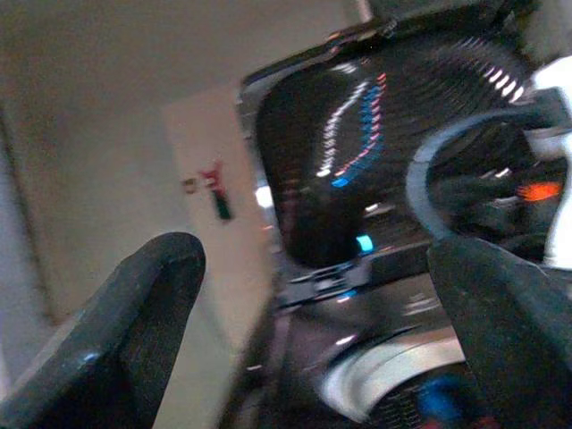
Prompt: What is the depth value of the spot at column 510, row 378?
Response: I'd estimate 69 mm.

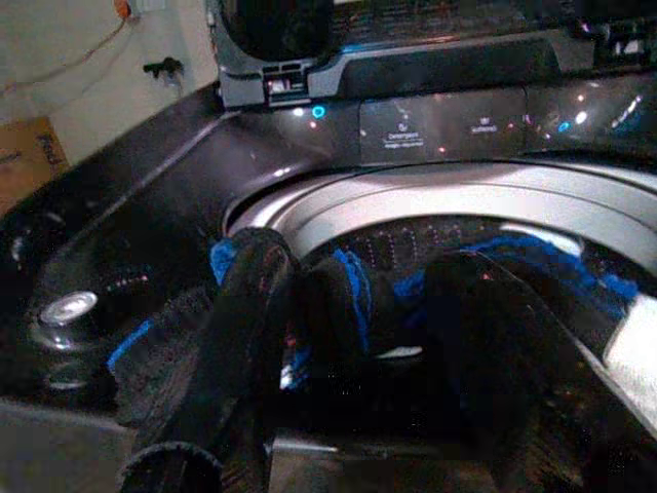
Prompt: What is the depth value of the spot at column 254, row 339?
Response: I'd estimate 64 mm.

